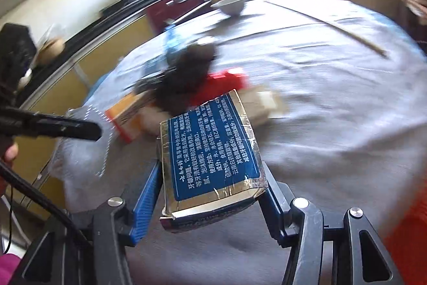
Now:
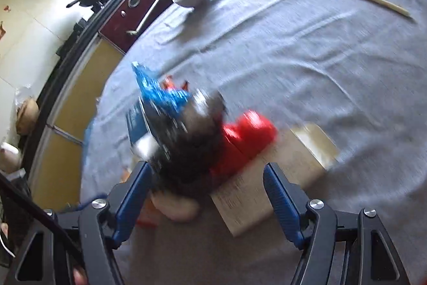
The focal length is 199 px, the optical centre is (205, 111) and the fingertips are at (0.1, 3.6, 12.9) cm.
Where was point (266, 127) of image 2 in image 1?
[238, 77]
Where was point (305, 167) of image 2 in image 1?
[257, 108]
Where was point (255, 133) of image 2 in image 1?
[230, 79]
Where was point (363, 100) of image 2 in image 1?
[321, 90]
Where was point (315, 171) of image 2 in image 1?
[262, 113]
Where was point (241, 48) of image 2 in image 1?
[247, 47]
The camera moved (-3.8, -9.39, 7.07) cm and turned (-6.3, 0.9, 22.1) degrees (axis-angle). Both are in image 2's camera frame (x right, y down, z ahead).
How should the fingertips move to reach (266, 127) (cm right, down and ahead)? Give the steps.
In image 1: (238, 77)
Lens distortion: small
Corrected for the turn = (238, 77) rotated by (6.3, -0.9, -22.1) degrees = (216, 45)
Disparity in y = 45 - 127 = -82 px
Pixels from centre = 45 - 111 = -66 px
Depth = (focal length * move down - pixels from centre * move ahead) / disparity = (199 * (-9.39) - (-66) * 7.07) / (-82) = (-1868.61 - (-466.62)) / (-82) = -1401.99 / (-82) = 17.1 cm
Right of the camera: about 5.4 cm
Down from the camera: about 1.5 cm
From the fingertips = (right, down, depth) - fingertips = (5.4, 1.5, 17.1) - (0.1, 3.6, 12.9) = (5.3, -2.1, 4.2) cm
Is that point where the fingertips would close? no
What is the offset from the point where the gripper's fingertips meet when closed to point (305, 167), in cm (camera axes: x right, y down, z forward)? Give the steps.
In image 1: (257, 108)
Lens distortion: too large to triangulate
Estimated depth: about 14.4 cm
Right of the camera: about 8.2 cm
Down from the camera: about 4.6 cm
From the fingertips = (right, down, depth) - fingertips = (8.2, 4.6, 14.4) - (0.1, 3.6, 12.9) = (8.1, 1.0, 1.5) cm
Is that point where the fingertips would close? no
